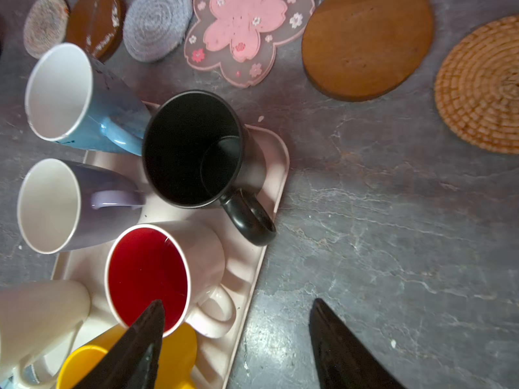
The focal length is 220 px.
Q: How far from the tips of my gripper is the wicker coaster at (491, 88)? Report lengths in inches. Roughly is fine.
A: 10in.
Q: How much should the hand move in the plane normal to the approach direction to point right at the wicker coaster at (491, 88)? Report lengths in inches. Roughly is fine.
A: 8in right and 3in up.
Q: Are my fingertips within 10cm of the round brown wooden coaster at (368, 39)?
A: No.
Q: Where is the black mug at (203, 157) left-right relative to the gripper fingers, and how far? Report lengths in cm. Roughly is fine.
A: 4cm left.
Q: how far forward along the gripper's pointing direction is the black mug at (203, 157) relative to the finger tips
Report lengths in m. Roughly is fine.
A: 0.18m.
